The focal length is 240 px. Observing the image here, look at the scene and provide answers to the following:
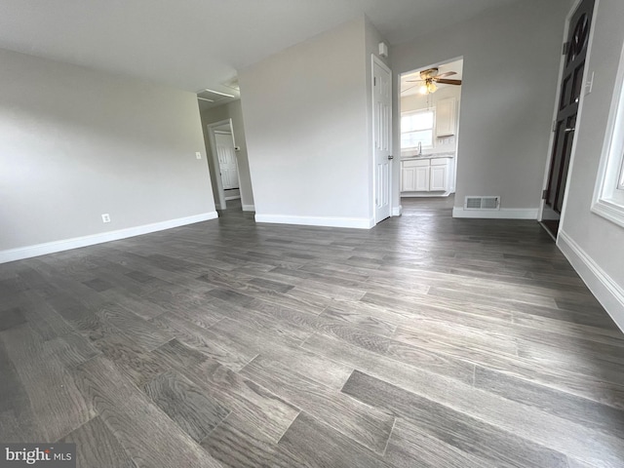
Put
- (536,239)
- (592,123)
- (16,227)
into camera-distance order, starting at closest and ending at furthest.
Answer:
(592,123)
(536,239)
(16,227)

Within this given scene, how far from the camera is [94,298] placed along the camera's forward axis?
5.81ft

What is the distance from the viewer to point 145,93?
3.86 meters

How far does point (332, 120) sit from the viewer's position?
3125 mm

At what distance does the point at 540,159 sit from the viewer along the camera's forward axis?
289 cm

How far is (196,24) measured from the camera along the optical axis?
2.60 m

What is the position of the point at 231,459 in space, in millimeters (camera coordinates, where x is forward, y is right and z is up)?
(688, -230, -645)

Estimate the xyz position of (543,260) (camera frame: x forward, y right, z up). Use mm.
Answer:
(1851, 1779, -206)

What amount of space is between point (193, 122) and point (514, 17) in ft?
15.9

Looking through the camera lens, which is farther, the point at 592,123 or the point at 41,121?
the point at 41,121

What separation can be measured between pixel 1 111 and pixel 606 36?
547 cm

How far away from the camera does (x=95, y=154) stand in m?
3.38

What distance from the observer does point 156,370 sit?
1.04 m

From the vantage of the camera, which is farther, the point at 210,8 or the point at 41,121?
the point at 41,121

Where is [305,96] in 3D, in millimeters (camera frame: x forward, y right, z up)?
(3266, -86, 1871)

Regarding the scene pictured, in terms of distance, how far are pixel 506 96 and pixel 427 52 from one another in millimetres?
1151

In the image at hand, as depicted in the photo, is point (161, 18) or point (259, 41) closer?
point (161, 18)

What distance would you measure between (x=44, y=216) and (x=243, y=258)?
2795mm

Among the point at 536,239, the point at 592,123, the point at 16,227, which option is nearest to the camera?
the point at 592,123

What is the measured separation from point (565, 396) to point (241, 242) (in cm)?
285

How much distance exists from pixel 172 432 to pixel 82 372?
63 centimetres

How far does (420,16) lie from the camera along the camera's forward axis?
273cm

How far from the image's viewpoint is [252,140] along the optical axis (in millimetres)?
3939
